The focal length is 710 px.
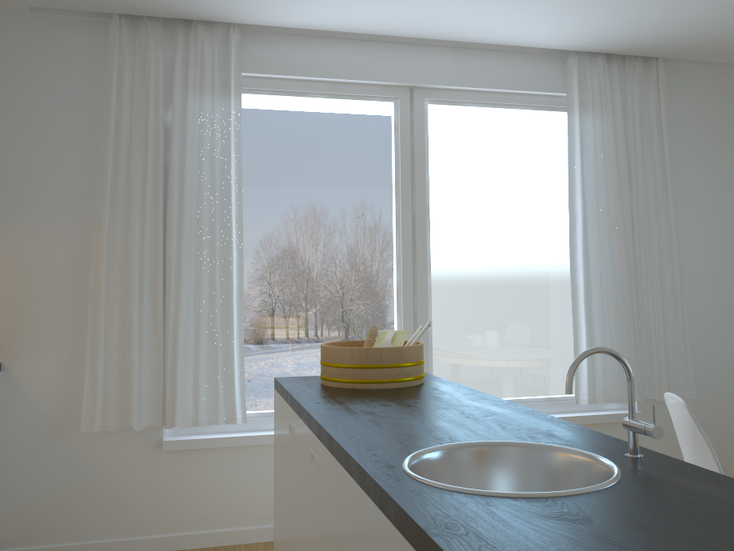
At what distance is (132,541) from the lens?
142 inches

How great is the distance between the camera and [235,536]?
3.72 meters

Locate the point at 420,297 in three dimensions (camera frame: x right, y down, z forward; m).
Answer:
(0.30, 0.13, 4.06)

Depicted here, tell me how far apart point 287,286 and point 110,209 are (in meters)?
1.00

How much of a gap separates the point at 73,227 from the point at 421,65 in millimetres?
2096

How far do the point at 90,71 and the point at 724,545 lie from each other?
11.6 ft

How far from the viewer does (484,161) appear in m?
4.21

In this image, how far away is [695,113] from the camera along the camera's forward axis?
4.47 meters

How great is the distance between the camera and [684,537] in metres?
0.97

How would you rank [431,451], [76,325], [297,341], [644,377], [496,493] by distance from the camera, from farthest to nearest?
[644,377]
[297,341]
[76,325]
[431,451]
[496,493]

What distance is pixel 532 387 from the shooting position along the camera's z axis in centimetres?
425

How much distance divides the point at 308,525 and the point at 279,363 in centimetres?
195

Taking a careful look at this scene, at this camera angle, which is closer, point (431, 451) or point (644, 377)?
point (431, 451)

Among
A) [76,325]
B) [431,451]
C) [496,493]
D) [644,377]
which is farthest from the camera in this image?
[644,377]

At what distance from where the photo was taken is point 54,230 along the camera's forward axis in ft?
11.6

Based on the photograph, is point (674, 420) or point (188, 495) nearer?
point (674, 420)

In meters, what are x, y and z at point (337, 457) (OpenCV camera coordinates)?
(-0.06, 0.40, 1.59)

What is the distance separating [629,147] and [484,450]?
129 inches

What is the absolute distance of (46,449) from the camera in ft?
11.5

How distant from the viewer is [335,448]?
5.29ft

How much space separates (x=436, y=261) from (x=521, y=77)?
4.03 ft

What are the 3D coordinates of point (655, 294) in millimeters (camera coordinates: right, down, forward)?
(1731, 113, 4262)
